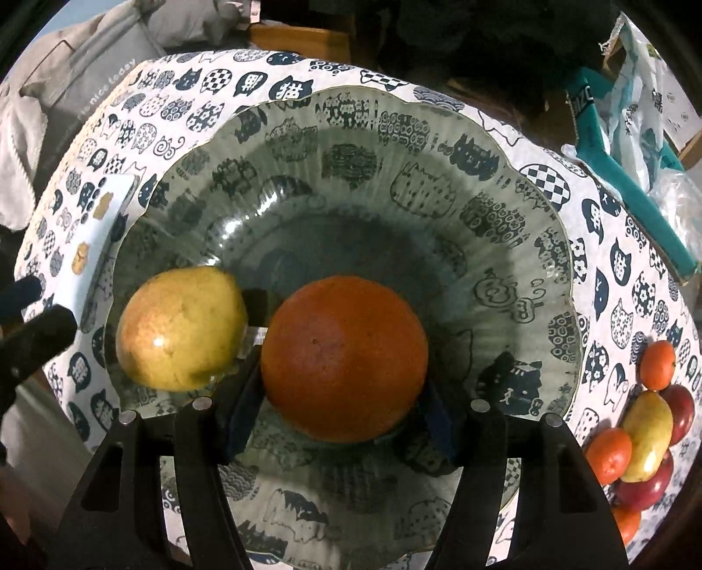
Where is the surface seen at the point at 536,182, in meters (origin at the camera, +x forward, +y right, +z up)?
(0.140, 0.135, 0.069)

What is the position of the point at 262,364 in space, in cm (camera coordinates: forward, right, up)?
(9.6, -2.9, -3.0)

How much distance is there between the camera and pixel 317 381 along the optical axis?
0.08m

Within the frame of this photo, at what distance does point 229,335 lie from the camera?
0.388ft

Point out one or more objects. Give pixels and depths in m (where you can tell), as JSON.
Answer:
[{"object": "yellow pear", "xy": [181, 329], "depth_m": 0.103}, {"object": "cat-print tablecloth", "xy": [623, 263]}, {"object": "phone", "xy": [94, 233]}, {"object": "glass bowl", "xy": [438, 145]}, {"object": "orange", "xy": [344, 358], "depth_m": 0.081}]

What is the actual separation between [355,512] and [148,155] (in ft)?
1.12

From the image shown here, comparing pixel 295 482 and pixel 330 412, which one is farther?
pixel 295 482

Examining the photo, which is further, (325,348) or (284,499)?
(284,499)

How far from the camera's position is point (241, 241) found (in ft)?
0.58

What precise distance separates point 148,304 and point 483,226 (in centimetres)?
18.3

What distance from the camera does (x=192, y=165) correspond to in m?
0.15

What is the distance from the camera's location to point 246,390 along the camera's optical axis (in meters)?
0.08

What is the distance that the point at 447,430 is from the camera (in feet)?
0.22

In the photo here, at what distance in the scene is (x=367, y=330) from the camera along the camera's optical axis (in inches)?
3.35

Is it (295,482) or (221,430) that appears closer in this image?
(221,430)

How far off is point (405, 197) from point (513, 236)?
0.07 metres

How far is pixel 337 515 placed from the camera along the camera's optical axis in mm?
115

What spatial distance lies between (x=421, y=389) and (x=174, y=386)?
0.11 metres
